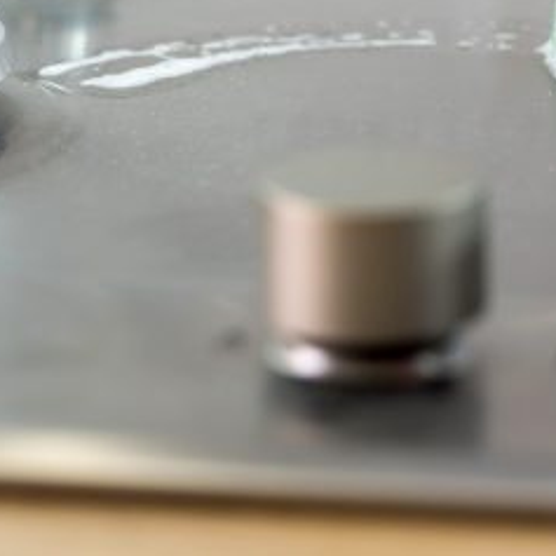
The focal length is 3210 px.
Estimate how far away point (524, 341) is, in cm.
63.4
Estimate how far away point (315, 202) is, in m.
0.593
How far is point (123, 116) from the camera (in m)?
0.807
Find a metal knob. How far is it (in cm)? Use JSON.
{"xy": [371, 266], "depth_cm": 59.3}
